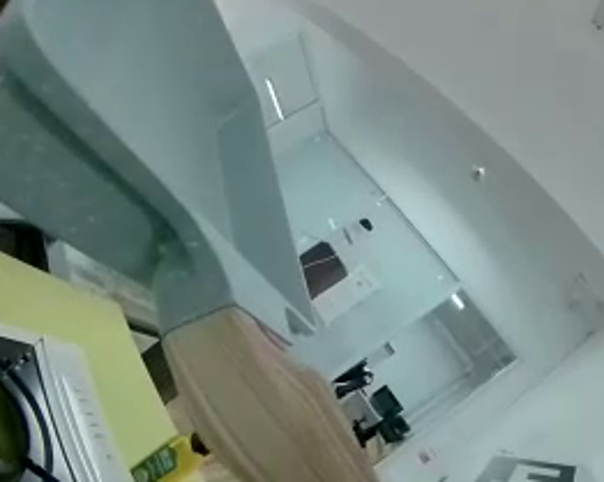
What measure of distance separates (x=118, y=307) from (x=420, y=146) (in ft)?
11.495

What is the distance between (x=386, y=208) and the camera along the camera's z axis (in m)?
3.842

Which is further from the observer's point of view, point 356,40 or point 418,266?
point 418,266

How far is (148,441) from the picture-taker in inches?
21.32

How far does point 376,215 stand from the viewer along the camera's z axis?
382.0cm

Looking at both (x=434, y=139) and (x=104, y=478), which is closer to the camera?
(x=104, y=478)

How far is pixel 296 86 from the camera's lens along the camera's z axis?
4.021 metres

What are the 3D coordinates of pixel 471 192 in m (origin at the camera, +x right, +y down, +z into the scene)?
(1.680, -0.553, 3.307)

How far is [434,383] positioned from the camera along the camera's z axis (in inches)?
226.32

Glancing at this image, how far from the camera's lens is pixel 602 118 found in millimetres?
1430

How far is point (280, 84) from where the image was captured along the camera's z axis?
3.917 metres

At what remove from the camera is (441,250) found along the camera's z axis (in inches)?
134.55

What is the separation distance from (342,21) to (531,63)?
1.218 meters

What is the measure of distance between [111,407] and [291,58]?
3881 millimetres

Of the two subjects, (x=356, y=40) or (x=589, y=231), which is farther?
(x=356, y=40)

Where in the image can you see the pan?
(107, 125)

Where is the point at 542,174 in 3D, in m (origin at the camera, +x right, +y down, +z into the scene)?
(1.058, -0.357, 1.363)

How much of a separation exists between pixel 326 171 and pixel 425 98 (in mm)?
2395
